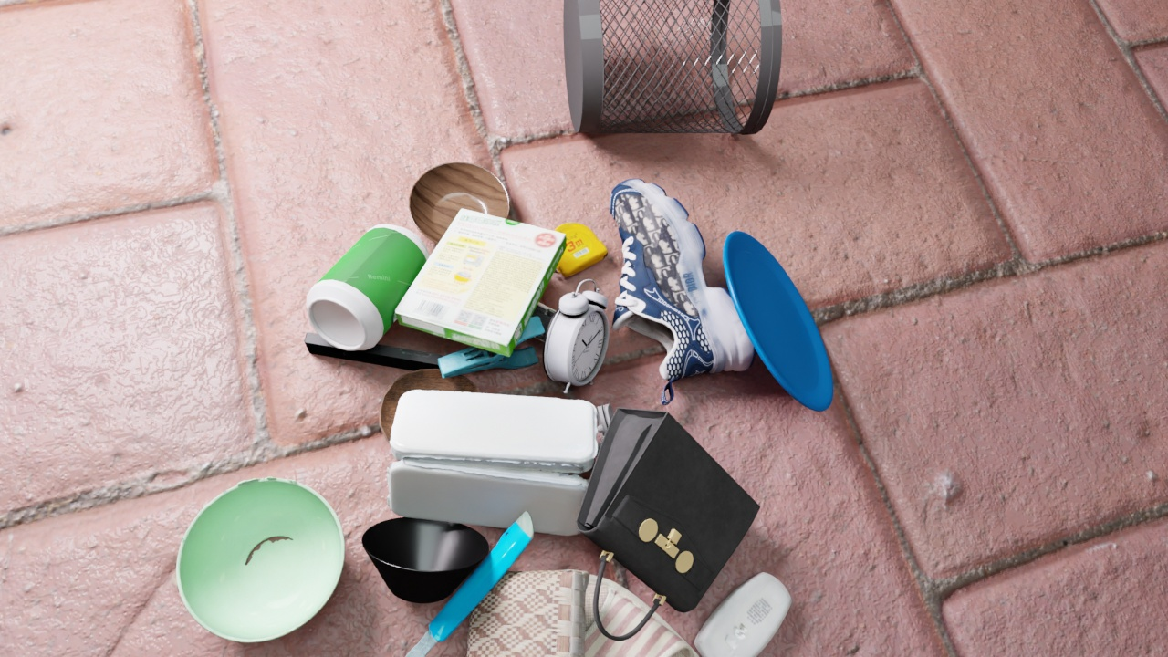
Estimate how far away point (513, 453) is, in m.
0.818
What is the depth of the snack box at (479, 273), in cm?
91.7
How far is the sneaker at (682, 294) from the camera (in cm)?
97.8
